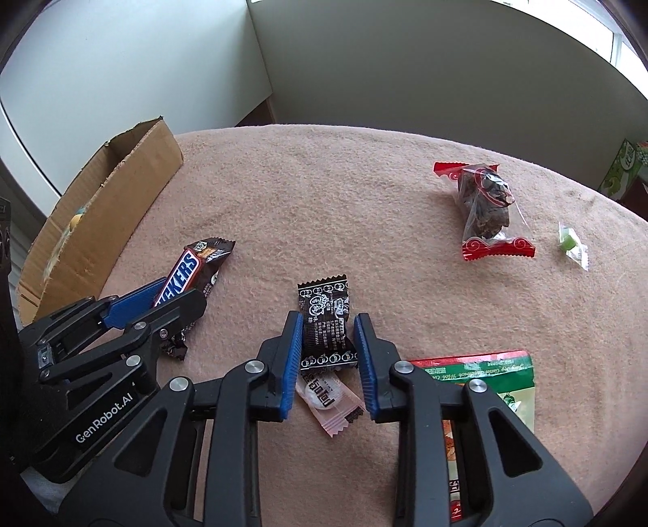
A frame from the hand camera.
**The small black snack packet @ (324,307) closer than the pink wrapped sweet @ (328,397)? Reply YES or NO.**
NO

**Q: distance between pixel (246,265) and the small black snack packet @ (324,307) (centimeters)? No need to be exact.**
approx. 6 cm

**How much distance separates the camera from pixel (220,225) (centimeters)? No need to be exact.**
approx. 18 cm

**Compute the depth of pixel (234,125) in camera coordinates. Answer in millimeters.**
approx. 555 mm

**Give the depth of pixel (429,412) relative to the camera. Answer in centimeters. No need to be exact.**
approx. 6 cm

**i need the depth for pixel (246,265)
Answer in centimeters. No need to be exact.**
approx. 16 cm

